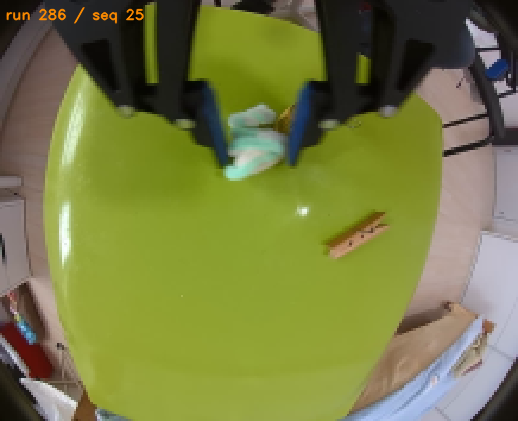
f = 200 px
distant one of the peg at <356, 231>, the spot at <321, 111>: peg at <356, 231>
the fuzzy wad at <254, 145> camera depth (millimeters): 109
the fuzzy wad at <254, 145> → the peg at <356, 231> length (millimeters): 102
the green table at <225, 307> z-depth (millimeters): 141
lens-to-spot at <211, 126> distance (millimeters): 83
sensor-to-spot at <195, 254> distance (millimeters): 132
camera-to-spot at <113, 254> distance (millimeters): 121
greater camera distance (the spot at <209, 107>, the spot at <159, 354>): spot at <159, 354>
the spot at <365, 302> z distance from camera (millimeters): 167
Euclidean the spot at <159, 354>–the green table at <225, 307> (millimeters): 93
